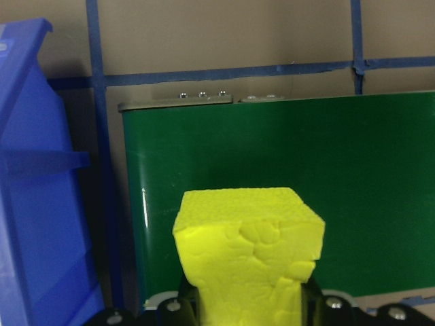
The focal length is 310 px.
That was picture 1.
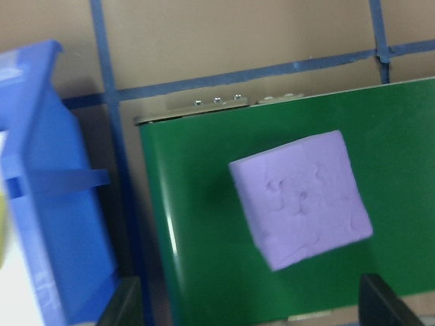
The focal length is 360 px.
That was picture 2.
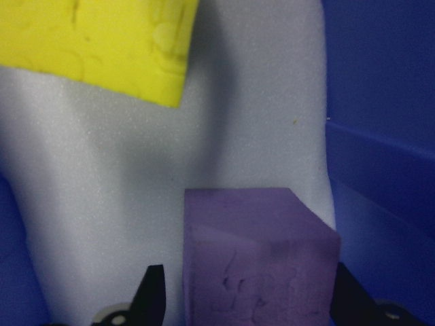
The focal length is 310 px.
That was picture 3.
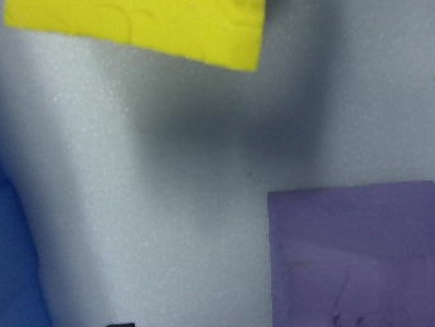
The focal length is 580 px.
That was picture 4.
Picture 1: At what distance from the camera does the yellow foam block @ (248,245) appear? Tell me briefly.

The depth is 12.6cm.

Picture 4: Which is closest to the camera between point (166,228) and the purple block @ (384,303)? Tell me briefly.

Going with the purple block @ (384,303).

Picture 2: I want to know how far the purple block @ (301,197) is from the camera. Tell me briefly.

Approximately 20.6cm.

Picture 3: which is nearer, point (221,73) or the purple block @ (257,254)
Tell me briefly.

The purple block @ (257,254) is closer to the camera.

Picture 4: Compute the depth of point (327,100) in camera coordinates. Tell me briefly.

Around 19.9cm.

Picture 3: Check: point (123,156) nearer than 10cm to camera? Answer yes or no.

no

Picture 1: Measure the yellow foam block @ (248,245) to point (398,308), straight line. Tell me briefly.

I get 5.5cm.

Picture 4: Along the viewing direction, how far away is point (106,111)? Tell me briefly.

It's 20.2cm away.

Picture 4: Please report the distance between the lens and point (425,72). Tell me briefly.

19.5cm.

